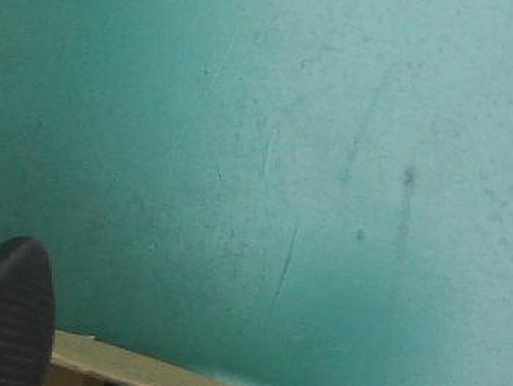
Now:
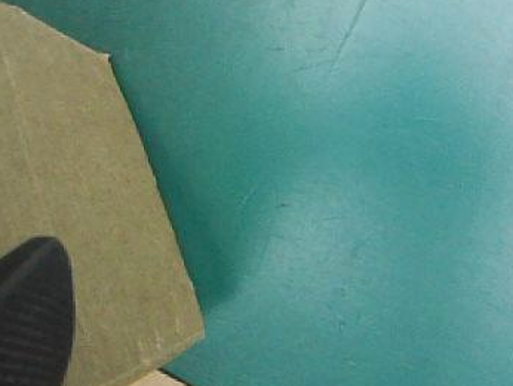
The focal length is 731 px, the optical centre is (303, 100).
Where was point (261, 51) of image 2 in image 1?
[217, 313]
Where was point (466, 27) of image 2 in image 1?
[360, 278]
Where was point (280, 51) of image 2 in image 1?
[231, 311]
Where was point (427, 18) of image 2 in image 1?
[333, 275]
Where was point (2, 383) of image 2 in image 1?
on the gripper
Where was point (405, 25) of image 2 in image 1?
[318, 282]
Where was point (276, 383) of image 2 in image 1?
out of view
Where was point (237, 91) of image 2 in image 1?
[201, 346]
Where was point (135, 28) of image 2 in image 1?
[120, 308]
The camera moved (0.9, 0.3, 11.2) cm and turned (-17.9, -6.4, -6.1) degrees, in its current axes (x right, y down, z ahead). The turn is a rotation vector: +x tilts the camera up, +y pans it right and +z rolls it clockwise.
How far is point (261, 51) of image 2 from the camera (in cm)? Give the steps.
Match in image 1: (217, 313)
Lens distortion: small
Corrected for the turn = (217, 313) rotated by (17.9, 6.4, 6.1) degrees = (292, 73)
Parallax in x = 292 - 261 = 31 px
Pixels from centre = 292 - 303 = -11 px
Depth = (focal length * move right - pixels from centre * move ahead) / parallax = (731 * 0.9 - (-11) * 11.2) / 31 = (657.9 - (-123.2)) / 31 = 781.1 / 31 = 25.2 cm
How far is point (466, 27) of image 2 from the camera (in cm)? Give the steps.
Match in image 1: (360, 278)
Lens distortion: small
Corrected for the turn = (360, 278) rotated by (17.9, 6.4, 6.1) degrees = (434, 56)
Parallax in x = 434 - 466 = -32 px
Pixels from centre = 434 - 303 = 131 px
Depth = (focal length * move right - pixels from centre * move ahead) / parallax = (731 * 0.9 - 131 * 11.2) / (-32) = (657.9 - 1467.2) / (-32) = -809.3 / (-32) = 25.3 cm
